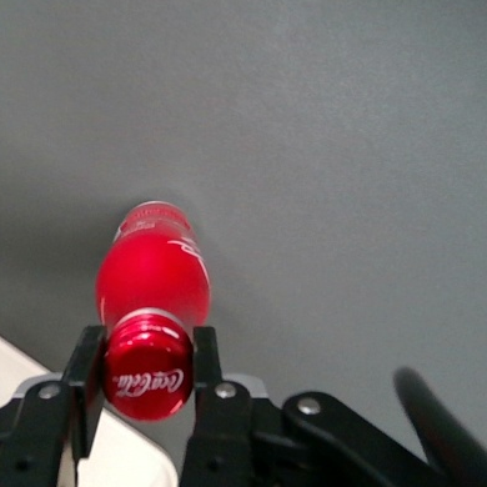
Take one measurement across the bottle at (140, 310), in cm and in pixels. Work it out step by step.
Actual span ≈ 4.1 cm
Edges: (98, 310), (207, 310)
Apparent span = 207 - 98 = 109 px
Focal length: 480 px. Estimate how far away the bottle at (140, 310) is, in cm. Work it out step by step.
Distance = focal length × actual span / apparent span = 480 × 4.1 / 109 = 18.1 cm
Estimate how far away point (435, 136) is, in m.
0.317
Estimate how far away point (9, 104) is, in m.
0.317
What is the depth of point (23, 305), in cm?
33.0
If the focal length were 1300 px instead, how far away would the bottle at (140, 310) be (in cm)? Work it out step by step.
Distance = focal length × actual span / apparent span = 1300 × 4.1 / 109 = 48.9 cm
